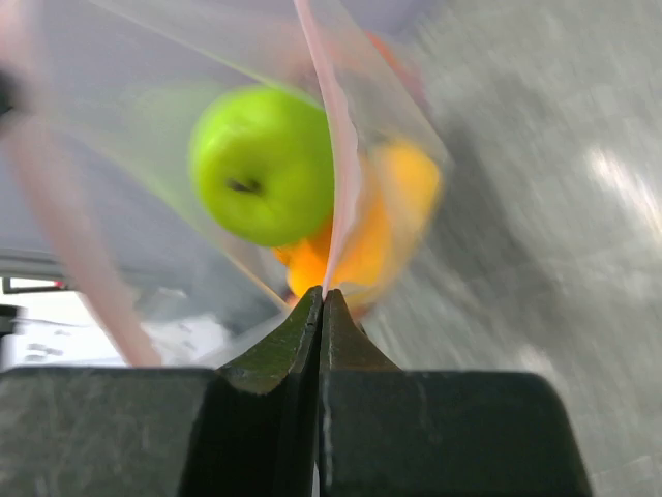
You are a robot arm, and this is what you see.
In camera coordinates, the spot at pixel 620,378 has a depth of 31.6 centimetres.
Out of the spot at pixel 112,351 and the spot at pixel 236,469, closest to the camera is the spot at pixel 236,469.
Seen from the camera, the spot at pixel 585,212 lies at a depth of 34.8 centimetres.
Looking through the camera, the spot at pixel 479,188 is about 41.6 centimetres away.
The image puts the spot at pixel 555,215 at a depth of 36.4 centimetres.
In the real scene, the spot at pixel 620,378 and the spot at pixel 585,212 are separated by 13.7 centimetres, point to point.
